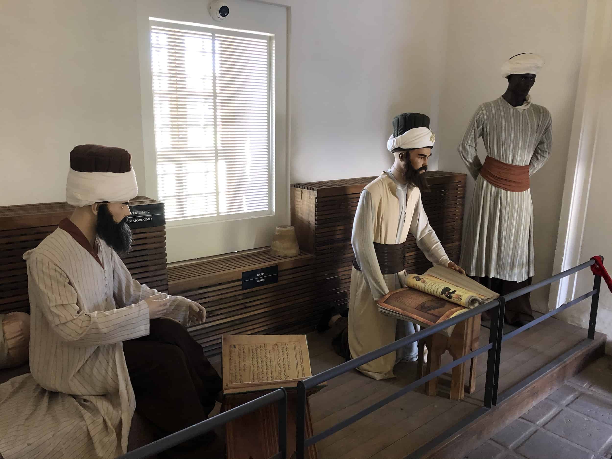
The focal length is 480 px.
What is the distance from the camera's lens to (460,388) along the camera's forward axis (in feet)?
8.56

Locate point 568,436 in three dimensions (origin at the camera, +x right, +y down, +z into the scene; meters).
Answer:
(1.39, 1.10, 2.58)

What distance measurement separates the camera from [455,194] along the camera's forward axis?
13.6 ft

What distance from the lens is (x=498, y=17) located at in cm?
391

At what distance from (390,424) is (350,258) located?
56.1 inches

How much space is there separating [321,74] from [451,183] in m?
1.45

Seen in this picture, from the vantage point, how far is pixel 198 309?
7.14 feet

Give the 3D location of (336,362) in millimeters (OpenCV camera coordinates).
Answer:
(190, 821, 2982)

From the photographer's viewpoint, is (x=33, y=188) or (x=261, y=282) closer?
(x=33, y=188)

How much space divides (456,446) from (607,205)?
223cm

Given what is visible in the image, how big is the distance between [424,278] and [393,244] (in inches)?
10.8

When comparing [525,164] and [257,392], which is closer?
[257,392]

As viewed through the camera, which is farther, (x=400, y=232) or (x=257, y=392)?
(x=400, y=232)

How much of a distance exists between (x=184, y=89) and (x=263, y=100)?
1.90 feet

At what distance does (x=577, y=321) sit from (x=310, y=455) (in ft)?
8.68

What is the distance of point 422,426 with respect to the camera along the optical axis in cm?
240

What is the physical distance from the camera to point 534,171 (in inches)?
140

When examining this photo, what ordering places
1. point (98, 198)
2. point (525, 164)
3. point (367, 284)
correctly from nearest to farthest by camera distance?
point (98, 198)
point (367, 284)
point (525, 164)

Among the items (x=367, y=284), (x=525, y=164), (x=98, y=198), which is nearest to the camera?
(x=98, y=198)

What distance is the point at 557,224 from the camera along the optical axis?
3758mm

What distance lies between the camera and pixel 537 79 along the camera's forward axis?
374cm

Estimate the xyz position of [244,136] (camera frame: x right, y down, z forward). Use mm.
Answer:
(-414, -620, 3250)

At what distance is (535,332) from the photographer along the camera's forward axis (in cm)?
354
